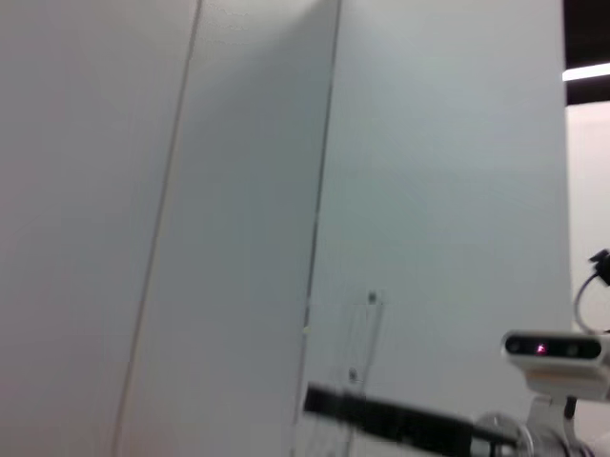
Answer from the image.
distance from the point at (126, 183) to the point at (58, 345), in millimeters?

170 millimeters.

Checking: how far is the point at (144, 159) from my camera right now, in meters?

0.612 meters.

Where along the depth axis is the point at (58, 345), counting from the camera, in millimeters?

510 millimeters.

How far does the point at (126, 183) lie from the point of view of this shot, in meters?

0.586 meters.

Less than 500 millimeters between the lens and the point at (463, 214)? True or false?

False.

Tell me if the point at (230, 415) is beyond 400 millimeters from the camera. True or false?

True.

